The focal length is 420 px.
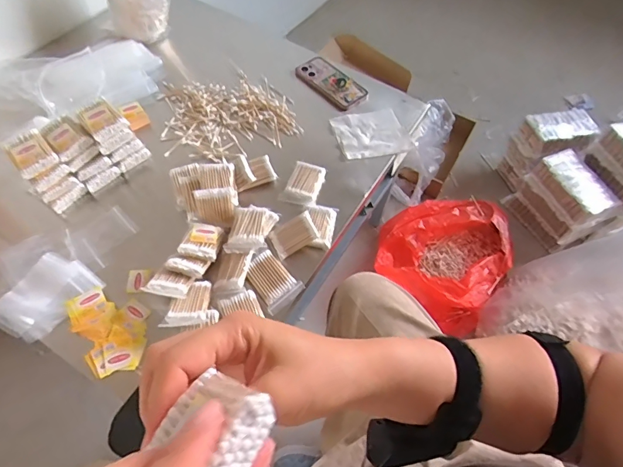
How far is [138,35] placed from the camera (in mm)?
909

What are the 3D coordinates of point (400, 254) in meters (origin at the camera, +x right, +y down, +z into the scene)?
(0.243, 0.057, 1.146)

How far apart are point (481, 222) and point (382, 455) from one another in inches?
37.81

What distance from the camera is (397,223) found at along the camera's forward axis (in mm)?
1179

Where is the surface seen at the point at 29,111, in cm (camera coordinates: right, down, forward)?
(-51.2, -22.3, 78.6)

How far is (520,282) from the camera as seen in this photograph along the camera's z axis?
1117mm

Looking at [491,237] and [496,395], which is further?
[491,237]

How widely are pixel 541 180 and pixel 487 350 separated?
1.012 m

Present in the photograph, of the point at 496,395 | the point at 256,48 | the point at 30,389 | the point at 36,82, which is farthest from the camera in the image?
the point at 30,389

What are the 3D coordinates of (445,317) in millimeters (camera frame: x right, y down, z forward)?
(356, 222, 1119)

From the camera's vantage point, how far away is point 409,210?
1.188 m

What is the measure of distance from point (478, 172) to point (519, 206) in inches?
6.65

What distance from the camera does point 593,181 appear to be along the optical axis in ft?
3.539

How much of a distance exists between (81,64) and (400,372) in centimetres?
80.4

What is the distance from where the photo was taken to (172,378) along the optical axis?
223mm

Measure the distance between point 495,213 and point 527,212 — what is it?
0.140 metres

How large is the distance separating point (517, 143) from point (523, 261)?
1.194 ft

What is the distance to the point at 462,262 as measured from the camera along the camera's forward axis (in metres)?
1.159

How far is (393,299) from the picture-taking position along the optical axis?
0.650 m

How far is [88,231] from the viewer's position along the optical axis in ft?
2.300

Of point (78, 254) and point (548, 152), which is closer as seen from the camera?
point (78, 254)

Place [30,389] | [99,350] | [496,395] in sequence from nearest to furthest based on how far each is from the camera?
1. [496,395]
2. [99,350]
3. [30,389]

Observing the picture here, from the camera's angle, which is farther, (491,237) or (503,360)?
(491,237)
